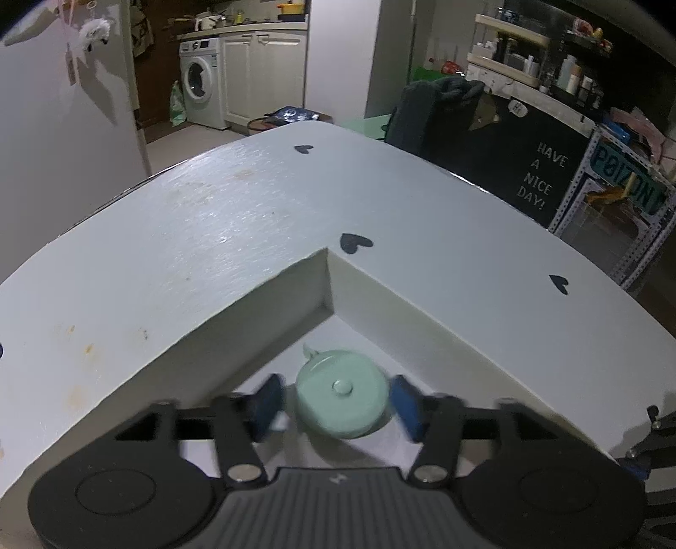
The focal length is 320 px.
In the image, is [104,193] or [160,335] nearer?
[160,335]

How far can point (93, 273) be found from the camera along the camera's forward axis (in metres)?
0.213

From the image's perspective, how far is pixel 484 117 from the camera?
108.4cm

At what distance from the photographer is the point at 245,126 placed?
1.981 metres

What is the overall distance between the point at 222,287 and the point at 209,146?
2.277m

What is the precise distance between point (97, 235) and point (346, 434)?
29.4cm

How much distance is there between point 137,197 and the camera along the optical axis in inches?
11.13

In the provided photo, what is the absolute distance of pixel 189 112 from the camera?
2.217 metres

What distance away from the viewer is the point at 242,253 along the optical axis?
240 mm

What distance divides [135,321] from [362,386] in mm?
162

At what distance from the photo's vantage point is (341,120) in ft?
4.814

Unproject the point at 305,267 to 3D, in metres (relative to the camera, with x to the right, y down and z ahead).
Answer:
(-0.018, -0.022, 0.171)

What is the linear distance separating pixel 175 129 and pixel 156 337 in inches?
115.70

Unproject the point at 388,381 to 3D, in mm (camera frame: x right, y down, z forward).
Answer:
(30, 43, 183)

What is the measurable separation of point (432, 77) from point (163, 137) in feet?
7.187

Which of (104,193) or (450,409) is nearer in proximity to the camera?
(450,409)

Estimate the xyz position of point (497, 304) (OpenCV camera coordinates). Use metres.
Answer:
(0.129, -0.003, 0.231)

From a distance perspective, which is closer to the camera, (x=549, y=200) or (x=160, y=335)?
(x=160, y=335)

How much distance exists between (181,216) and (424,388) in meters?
0.255

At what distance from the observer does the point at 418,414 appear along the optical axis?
99mm

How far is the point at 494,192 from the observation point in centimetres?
127.4

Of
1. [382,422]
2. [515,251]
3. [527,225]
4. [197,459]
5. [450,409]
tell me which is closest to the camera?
[450,409]

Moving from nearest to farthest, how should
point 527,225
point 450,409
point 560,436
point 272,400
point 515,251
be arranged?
point 560,436 < point 450,409 < point 272,400 < point 515,251 < point 527,225
